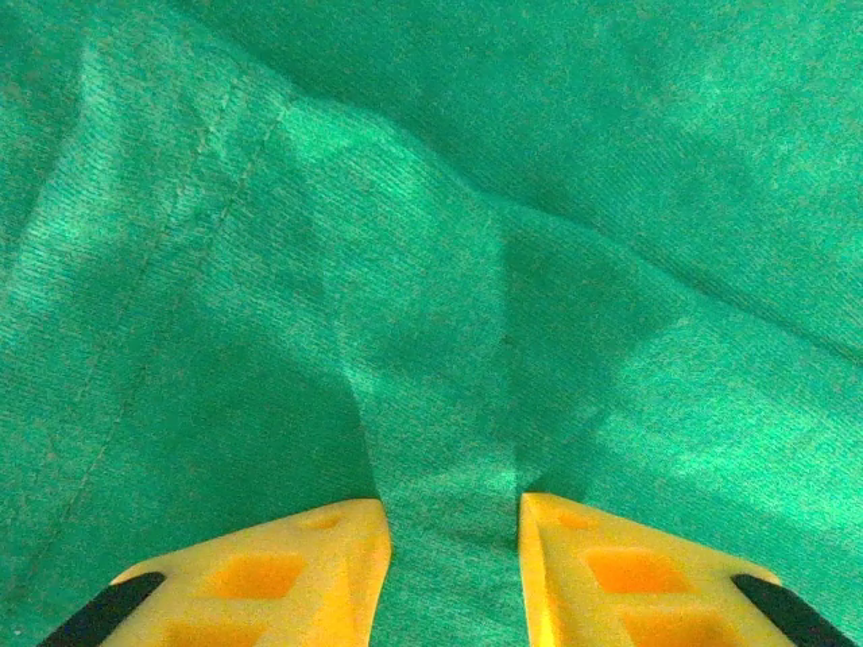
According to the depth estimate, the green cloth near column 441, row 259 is 8 centimetres from the camera.
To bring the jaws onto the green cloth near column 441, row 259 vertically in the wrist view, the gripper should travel 5 centimetres up.
